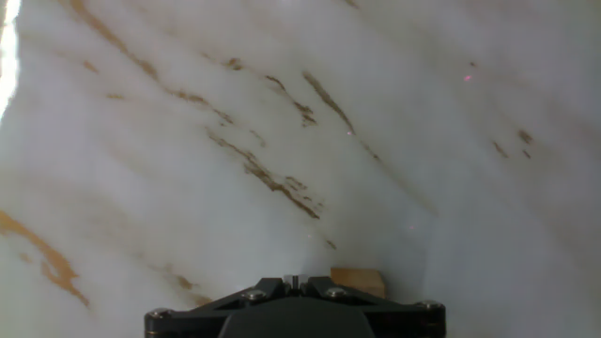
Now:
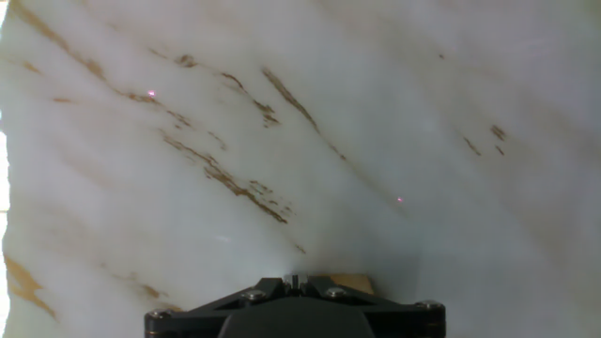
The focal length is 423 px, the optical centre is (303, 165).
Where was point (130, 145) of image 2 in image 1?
[176, 140]
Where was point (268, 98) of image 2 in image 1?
[307, 99]
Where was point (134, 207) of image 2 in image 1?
[175, 199]
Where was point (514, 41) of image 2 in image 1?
[537, 54]
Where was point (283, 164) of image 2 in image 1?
[318, 162]
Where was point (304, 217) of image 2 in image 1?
[337, 214]
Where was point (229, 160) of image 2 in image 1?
[268, 156]
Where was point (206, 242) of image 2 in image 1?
[241, 236]
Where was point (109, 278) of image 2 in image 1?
[145, 269]
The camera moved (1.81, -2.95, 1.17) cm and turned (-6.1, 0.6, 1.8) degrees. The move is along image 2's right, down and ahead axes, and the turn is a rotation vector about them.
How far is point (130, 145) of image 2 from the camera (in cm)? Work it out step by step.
Same point in image 1: (176, 140)
Lens distortion: small
Without the rotation = (176, 140) rotated by (6.1, -0.6, -1.8) degrees = (168, 98)
Disparity in y = 98 - 145 = -47 px
Pixels from centre = 98 - 165 = -67 px
Depth = (focal length * move down - pixels from centre * move ahead) / disparity = (423 * (-2.95) - (-67) * 1.17) / (-47) = (-1247.85 - (-78.39)) / (-47) = -1169.46 / (-47) = 24.9 cm
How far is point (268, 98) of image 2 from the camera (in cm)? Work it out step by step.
Same point in image 1: (307, 99)
Lens distortion: small
Without the rotation = (307, 99) rotated by (6.1, -0.6, -1.8) degrees = (300, 52)
Disparity in y = 52 - 98 = -46 px
Pixels from centre = 52 - 165 = -113 px
Depth = (focal length * move down - pixels from centre * move ahead) / disparity = (423 * (-2.95) - (-113) * 1.17) / (-46) = (-1247.85 - (-132.21)) / (-46) = -1115.64 / (-46) = 24.3 cm
